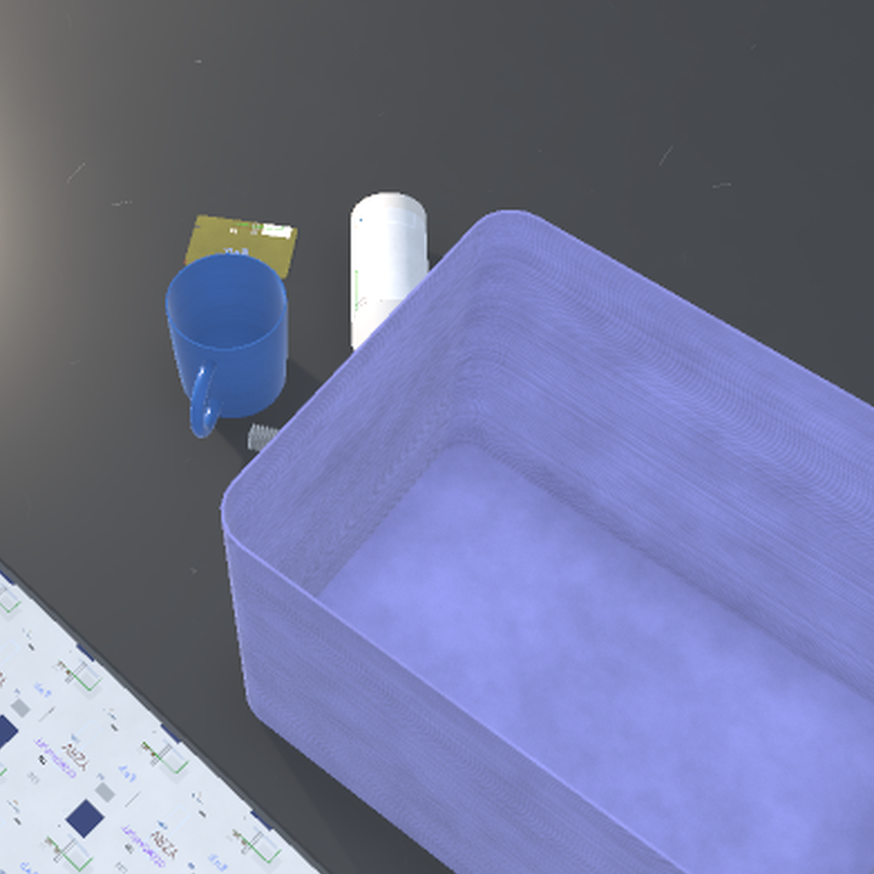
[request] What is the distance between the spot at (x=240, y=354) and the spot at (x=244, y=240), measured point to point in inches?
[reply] 7.7
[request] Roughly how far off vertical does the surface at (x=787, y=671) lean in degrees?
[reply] 90
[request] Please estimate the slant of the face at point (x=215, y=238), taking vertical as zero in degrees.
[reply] 90
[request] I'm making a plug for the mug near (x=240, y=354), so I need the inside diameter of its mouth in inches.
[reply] 3.3
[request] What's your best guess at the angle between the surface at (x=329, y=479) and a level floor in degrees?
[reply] 90
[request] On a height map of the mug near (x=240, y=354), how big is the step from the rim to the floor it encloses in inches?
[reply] 3.4
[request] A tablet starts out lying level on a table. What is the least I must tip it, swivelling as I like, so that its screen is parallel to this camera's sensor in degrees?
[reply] 31
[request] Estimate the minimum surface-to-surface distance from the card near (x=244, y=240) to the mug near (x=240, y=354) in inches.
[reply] 2.3
